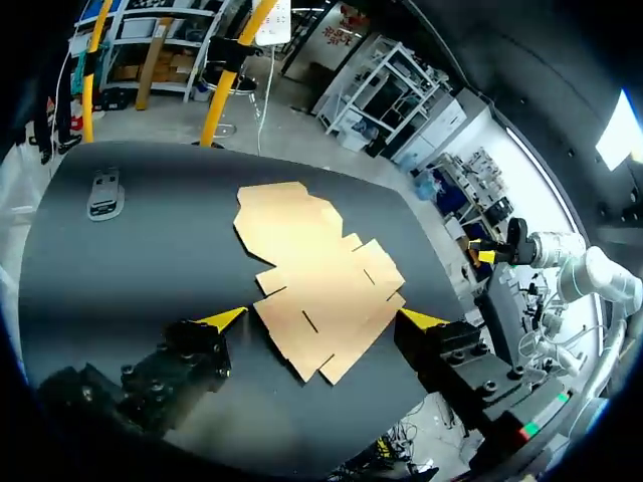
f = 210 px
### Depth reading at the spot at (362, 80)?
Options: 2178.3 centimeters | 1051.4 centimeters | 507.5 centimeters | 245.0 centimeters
245.0 centimeters

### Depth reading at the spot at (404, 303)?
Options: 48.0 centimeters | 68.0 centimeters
48.0 centimeters

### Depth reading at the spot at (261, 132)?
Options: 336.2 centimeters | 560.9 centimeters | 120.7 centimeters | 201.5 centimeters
201.5 centimeters

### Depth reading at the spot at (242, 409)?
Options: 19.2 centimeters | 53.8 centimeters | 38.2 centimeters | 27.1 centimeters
19.2 centimeters

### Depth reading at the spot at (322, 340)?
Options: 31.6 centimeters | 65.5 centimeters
31.6 centimeters

